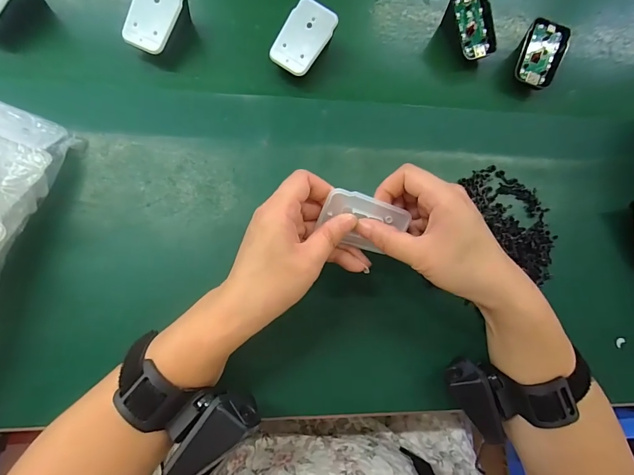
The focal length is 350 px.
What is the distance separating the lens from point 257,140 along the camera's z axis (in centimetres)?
33.7

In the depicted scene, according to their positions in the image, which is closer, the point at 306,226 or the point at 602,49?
the point at 306,226

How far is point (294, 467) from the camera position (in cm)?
34.8

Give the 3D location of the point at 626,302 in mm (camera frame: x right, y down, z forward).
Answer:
(317, 66, 353)

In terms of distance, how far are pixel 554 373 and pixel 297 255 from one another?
0.201m

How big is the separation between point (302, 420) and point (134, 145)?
1.145 ft

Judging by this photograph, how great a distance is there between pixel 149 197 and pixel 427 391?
0.975 feet

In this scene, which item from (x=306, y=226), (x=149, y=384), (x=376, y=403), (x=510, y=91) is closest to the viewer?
(x=149, y=384)

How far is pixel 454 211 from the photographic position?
0.763 feet

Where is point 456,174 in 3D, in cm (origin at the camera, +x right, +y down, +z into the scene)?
(14.3, -6.5, 35.3)

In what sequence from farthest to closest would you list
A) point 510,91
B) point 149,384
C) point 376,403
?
point 510,91 → point 376,403 → point 149,384

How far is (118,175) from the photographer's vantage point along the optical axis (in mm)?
322

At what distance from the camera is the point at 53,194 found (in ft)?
1.012

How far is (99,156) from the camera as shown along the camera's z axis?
322mm

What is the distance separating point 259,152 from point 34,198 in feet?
0.622

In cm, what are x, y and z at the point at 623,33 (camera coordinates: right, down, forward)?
(36.8, -24.5, 40.4)

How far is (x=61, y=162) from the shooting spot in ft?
1.007

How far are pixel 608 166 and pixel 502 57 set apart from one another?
0.165 meters

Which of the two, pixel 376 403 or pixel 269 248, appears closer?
pixel 269 248

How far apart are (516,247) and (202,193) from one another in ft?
1.007

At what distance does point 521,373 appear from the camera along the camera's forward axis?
0.257 meters

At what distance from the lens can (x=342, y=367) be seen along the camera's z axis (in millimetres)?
315
